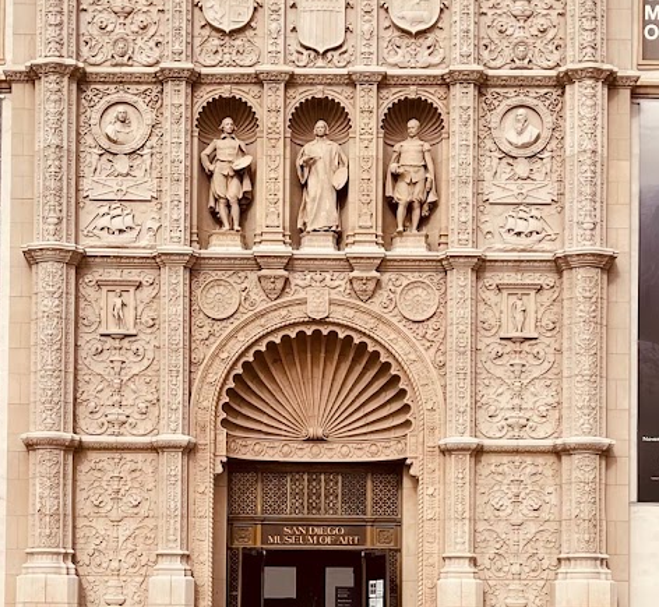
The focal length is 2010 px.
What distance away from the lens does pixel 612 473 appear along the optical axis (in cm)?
2860

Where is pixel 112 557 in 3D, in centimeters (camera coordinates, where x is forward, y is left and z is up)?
(2845, 306, -357)

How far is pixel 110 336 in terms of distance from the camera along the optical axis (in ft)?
94.1

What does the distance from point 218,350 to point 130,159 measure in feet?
9.94

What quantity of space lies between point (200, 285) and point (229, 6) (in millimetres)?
4049

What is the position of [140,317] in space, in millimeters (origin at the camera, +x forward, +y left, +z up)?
(28724, 2702, -199)

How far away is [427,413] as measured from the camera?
28.8 metres

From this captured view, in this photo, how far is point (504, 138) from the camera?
94.8 feet

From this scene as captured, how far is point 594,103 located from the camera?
93.7 ft

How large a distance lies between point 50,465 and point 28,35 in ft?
20.3

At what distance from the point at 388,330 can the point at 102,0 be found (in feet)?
20.7

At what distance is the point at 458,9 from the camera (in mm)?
28734

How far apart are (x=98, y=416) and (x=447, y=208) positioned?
5807mm

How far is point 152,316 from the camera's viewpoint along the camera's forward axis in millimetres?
28741

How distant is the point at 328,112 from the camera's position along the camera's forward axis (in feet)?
95.8

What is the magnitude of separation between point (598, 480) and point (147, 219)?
738 cm

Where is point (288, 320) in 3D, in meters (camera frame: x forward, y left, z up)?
(28.84, 0.59, -0.24)

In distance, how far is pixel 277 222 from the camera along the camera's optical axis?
1135 inches
